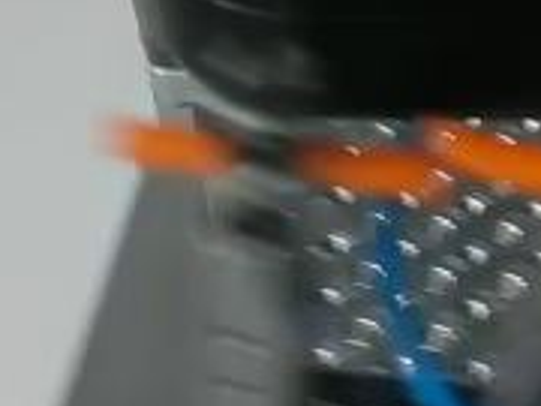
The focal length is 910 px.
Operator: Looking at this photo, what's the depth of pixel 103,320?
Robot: approximately 25.0 centimeters
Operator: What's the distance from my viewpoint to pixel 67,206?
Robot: approximately 29.0 centimeters
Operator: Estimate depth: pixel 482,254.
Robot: approximately 26.4 centimeters
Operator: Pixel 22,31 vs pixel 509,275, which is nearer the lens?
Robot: pixel 509,275
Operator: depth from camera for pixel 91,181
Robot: approximately 29.8 centimeters
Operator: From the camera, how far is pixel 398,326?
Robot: approximately 24.5 centimeters
